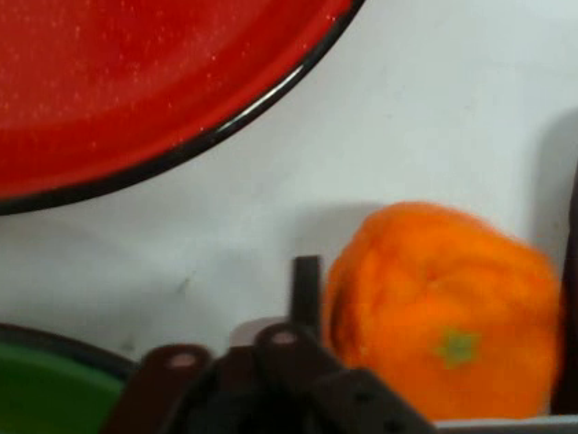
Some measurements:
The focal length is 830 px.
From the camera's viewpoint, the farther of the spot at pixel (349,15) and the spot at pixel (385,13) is the spot at pixel (385,13).
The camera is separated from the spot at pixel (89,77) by 0.239 m.
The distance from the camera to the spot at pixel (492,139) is 0.247 m.
